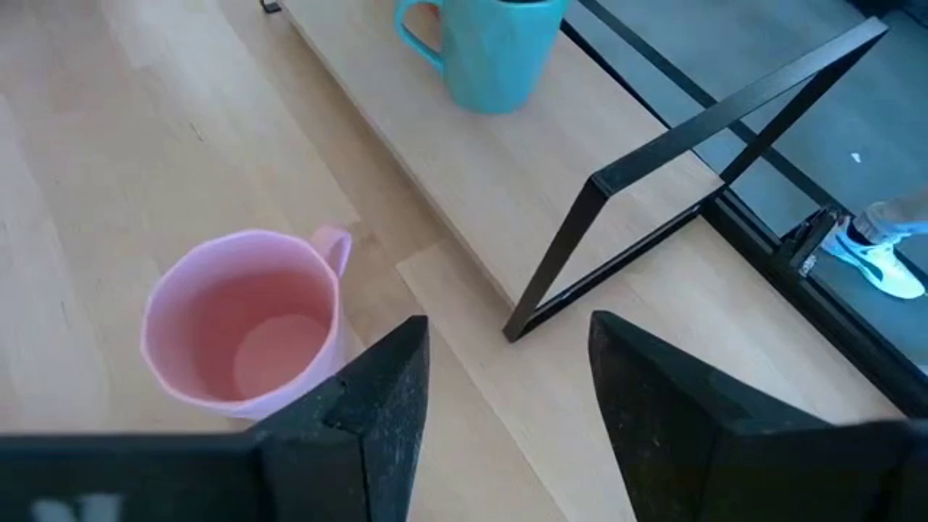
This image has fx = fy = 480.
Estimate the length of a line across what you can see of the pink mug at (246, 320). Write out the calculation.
True span ≈ 9.0 cm
Edge pixels: (246, 231), (246, 416)
Span in the image = 416 − 231 = 185 px
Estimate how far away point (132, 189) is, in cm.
35.4
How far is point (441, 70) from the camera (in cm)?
36.9
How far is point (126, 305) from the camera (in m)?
0.312
